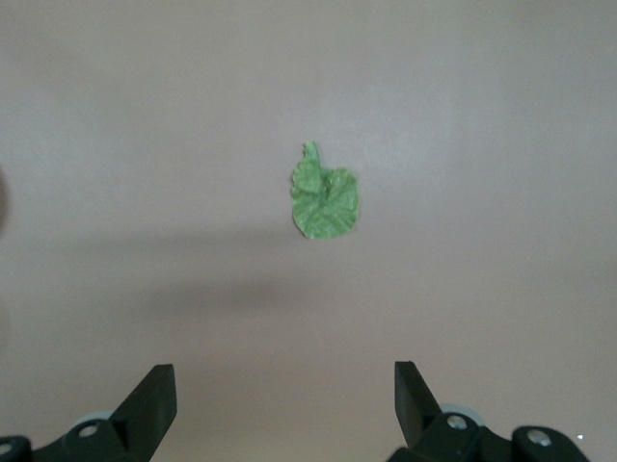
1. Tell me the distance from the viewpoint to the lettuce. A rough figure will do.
Roughly 0.57 metres from the viewpoint.
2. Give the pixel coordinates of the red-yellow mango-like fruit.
The camera can't see the red-yellow mango-like fruit from here.
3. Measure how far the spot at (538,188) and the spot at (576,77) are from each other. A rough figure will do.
About 0.17 metres, straight-line.
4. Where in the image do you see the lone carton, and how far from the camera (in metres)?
I don't see any lone carton in this image.
